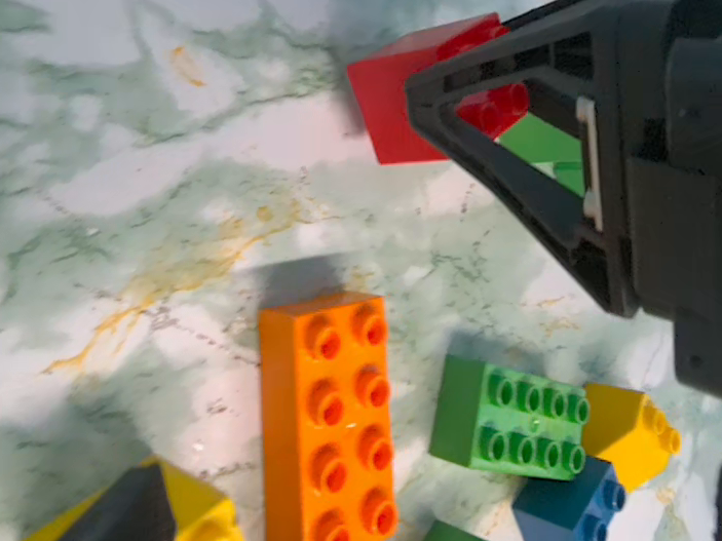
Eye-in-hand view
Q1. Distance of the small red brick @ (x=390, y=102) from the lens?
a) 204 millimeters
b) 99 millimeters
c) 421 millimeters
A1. a)

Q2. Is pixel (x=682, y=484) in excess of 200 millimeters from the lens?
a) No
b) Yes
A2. b)

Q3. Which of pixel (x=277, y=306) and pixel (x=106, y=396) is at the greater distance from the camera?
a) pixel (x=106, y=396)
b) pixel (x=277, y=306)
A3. b)

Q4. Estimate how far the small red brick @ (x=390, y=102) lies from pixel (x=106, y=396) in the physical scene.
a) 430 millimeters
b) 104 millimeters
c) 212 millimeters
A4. b)

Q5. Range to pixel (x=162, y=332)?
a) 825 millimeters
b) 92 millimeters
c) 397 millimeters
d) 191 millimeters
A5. d)

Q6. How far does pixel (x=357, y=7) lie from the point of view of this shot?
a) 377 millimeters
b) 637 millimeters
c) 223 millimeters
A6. c)

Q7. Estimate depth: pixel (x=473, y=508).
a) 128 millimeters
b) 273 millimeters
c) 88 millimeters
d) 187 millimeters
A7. b)

